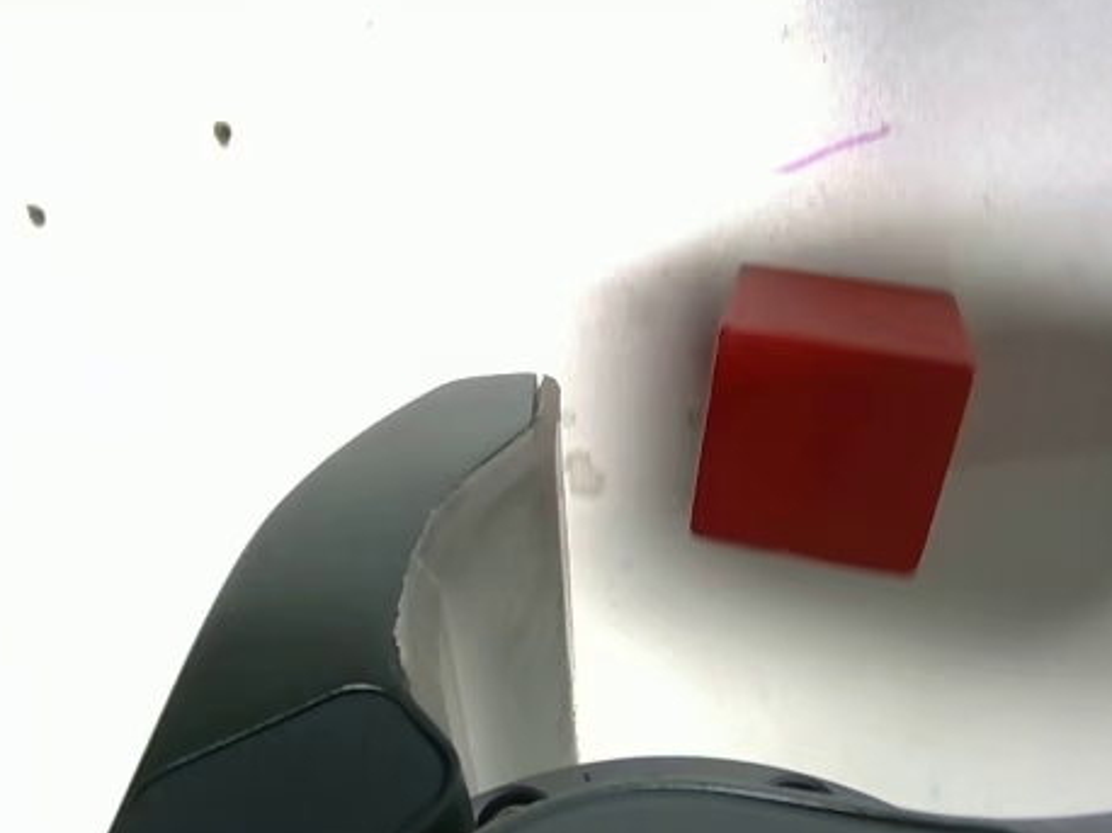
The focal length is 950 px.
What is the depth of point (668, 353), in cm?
20.0
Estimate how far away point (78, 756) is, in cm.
32.1
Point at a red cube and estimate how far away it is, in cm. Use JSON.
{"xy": [838, 372], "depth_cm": 15.3}
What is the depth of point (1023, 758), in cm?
22.1
